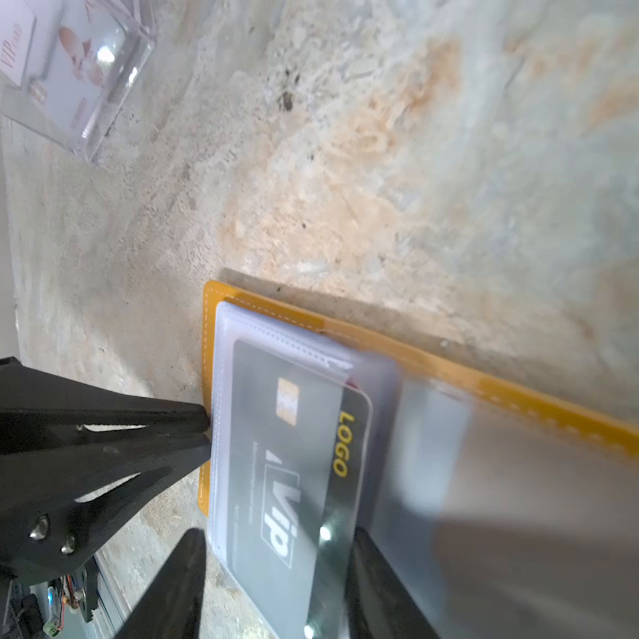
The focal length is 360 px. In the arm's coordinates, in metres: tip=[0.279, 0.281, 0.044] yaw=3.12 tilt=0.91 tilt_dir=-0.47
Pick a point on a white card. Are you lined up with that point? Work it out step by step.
White card: pixel (11, 56)
Where the gripper would land if it went straight down: (297, 529)
Gap right in the picture ≈ -0.178 m
Gap up in the picture ≈ 0.182 m
Picture right, in the arm's axes = (cos(yaw), sin(yaw)) = (cos(3.12), sin(3.12)) = (-1.000, 0.022)
Picture up, in the arm's axes = (-sin(yaw), cos(yaw)) = (-0.022, -1.000)
Move = gap right · picture right + gap up · picture up = -0.178 · (-1.000, 0.022) + 0.182 · (-0.022, -1.000) = (0.174, -0.186) m
New position = tip + move = (0.279, 0.281) + (0.174, -0.186) = (0.453, 0.095) m
Distance to move = √(0.174² + (-0.186)²) = 0.255 m
Lined up (within 0.02 m)? 0.255 ≥ 0.02, so no
